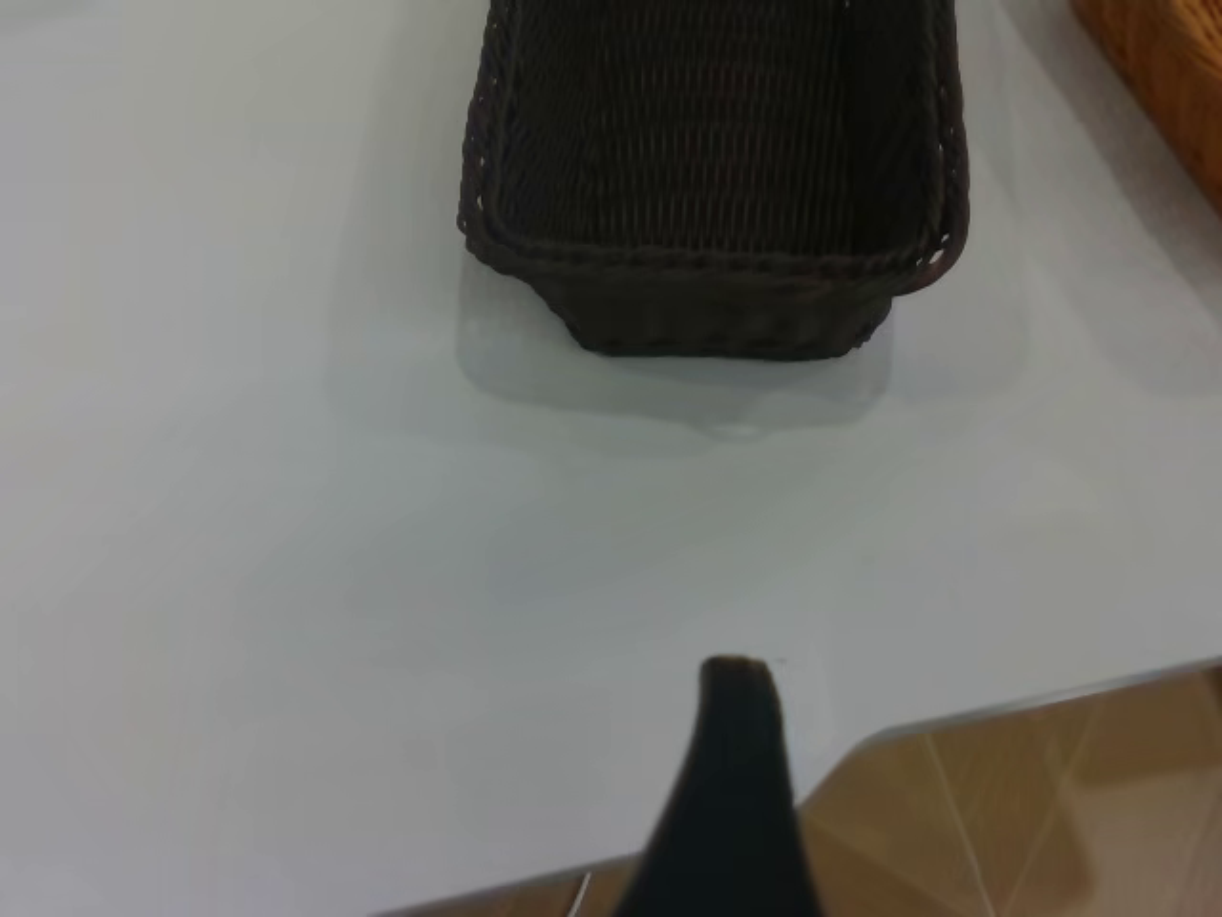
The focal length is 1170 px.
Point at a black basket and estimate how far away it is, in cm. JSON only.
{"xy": [716, 174], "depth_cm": 59.4}
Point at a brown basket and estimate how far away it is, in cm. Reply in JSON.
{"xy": [1165, 77], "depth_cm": 57.3}
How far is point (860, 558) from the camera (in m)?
0.51
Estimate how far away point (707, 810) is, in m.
0.09
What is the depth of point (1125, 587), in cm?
50.6
